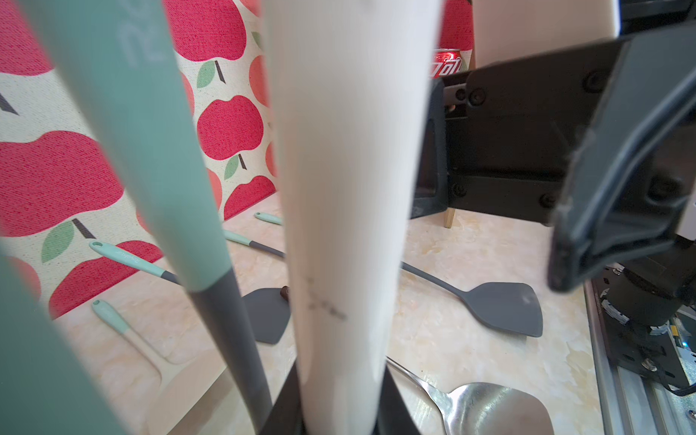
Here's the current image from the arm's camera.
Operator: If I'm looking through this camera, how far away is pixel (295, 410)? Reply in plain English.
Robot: I'd say 6.4cm.
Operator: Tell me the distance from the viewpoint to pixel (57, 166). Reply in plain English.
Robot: Around 37.1cm.
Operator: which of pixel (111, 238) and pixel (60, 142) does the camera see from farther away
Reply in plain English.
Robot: Pixel (111, 238), it's more distant.
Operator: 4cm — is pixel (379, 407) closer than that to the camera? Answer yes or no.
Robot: no
